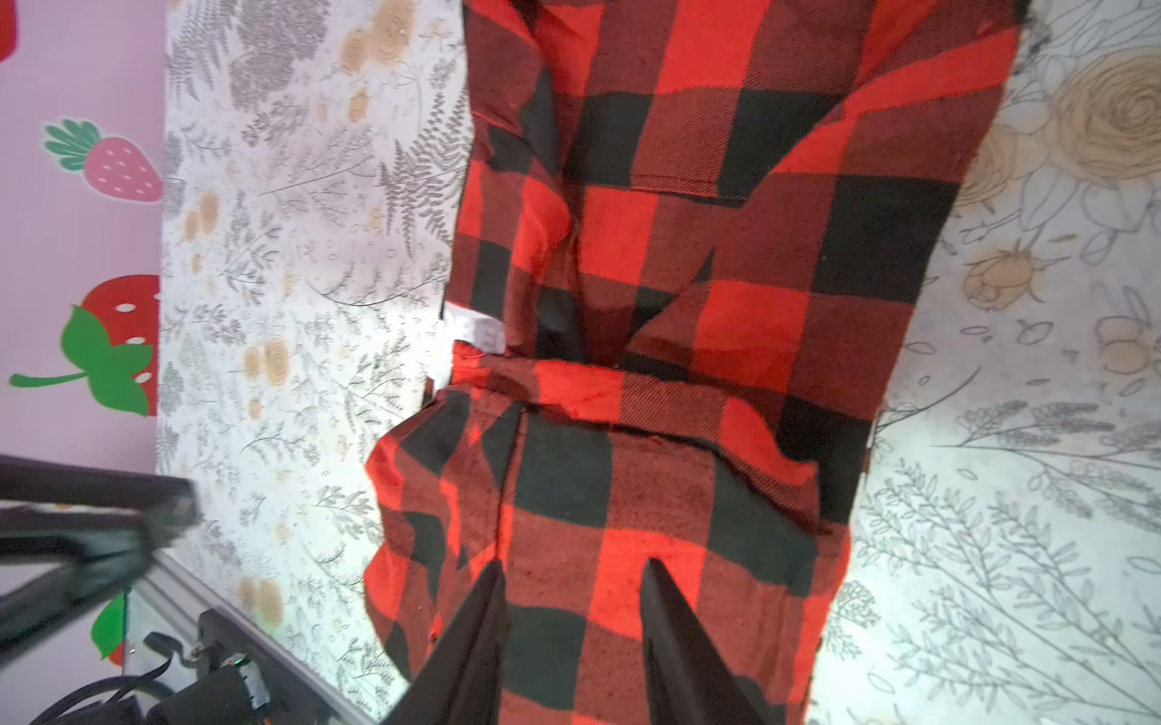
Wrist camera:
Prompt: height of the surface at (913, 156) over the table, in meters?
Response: 0.021 m

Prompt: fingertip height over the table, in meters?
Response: 0.113 m

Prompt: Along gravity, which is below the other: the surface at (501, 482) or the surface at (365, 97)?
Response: the surface at (365, 97)

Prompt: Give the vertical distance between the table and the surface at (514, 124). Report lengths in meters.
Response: 0.030 m

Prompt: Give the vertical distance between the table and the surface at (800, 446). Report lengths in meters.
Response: 0.019 m

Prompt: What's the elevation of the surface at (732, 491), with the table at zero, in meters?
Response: 0.044 m

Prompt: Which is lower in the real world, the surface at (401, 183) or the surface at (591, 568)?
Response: the surface at (401, 183)

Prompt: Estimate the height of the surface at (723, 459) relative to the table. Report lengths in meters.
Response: 0.042 m

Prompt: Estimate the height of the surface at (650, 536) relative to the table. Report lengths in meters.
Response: 0.047 m

